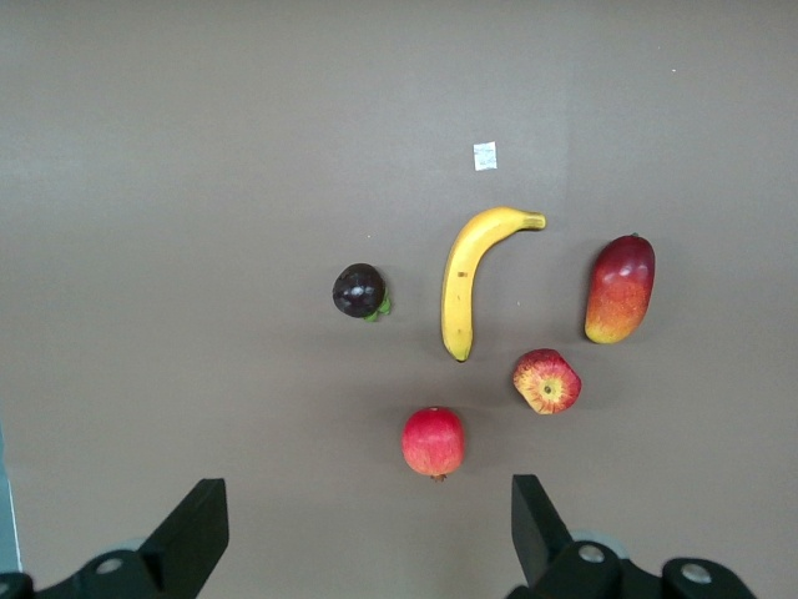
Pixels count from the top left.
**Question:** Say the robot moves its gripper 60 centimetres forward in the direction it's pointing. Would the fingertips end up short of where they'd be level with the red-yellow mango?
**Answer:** No.

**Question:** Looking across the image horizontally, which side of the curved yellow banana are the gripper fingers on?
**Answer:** left

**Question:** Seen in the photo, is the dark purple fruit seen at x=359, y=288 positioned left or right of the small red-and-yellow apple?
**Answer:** left

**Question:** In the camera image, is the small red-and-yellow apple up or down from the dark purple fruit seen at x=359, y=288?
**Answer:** down

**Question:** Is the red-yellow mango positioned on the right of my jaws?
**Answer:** Yes.

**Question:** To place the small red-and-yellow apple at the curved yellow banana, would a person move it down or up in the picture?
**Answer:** up

